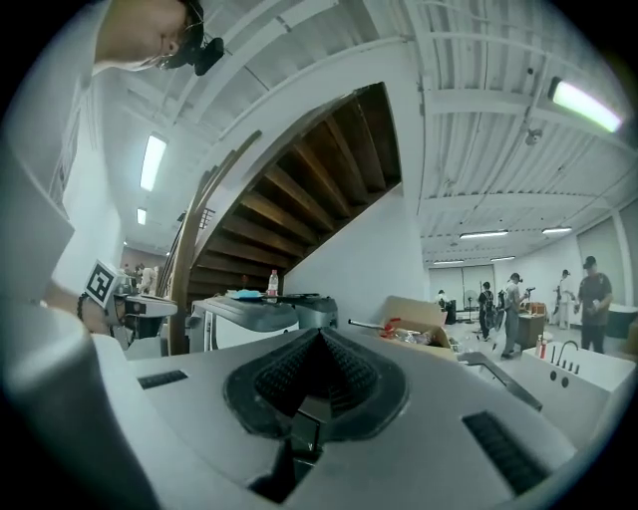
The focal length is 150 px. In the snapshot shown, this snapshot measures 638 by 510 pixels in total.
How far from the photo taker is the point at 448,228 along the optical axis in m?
2.791

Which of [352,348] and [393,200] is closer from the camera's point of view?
[352,348]

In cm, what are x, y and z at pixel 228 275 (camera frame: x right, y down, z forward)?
(-114.6, 26.3, 168.3)

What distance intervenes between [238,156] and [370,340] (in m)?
1.503

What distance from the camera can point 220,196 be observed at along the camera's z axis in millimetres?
1705

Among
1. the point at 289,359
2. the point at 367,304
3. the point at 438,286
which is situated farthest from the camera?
the point at 438,286

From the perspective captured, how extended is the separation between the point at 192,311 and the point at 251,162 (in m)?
1.356

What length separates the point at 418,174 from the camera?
4.344ft

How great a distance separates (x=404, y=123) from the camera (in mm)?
819

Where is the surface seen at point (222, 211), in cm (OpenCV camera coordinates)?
(-76.1, -32.9, 101.8)

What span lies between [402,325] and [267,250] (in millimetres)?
1682

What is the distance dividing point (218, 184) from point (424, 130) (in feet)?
5.886

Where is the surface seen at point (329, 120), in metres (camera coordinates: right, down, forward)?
(0.055, -0.919, 0.827)

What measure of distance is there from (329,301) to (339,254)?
0.640 m

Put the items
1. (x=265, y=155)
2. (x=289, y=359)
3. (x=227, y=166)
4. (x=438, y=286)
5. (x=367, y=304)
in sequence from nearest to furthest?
1. (x=289, y=359)
2. (x=265, y=155)
3. (x=227, y=166)
4. (x=367, y=304)
5. (x=438, y=286)

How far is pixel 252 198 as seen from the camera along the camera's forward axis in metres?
1.080

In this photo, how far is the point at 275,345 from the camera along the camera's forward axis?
0.072 meters

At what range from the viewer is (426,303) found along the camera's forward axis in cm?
134.8

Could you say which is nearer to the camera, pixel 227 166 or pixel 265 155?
pixel 265 155

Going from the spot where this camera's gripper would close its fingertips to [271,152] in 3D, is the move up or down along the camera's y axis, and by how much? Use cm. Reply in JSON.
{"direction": "up", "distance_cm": 73.4}

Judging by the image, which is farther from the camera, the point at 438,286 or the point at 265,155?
the point at 438,286

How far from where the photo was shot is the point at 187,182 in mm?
1633

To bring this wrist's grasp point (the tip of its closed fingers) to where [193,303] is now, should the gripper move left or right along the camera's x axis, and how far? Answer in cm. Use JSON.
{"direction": "left", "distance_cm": 83.1}

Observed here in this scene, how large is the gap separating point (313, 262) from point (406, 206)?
4.496ft

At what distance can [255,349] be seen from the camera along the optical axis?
0.214ft

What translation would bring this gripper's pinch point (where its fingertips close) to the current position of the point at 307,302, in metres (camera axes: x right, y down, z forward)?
(-0.119, 0.384, 1.219)

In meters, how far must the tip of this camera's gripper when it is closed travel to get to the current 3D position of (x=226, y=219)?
1.223
